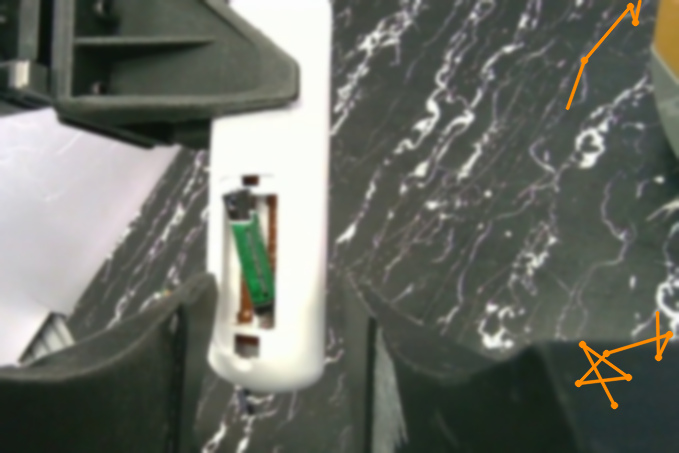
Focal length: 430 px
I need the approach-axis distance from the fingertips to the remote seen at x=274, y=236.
1.1 cm
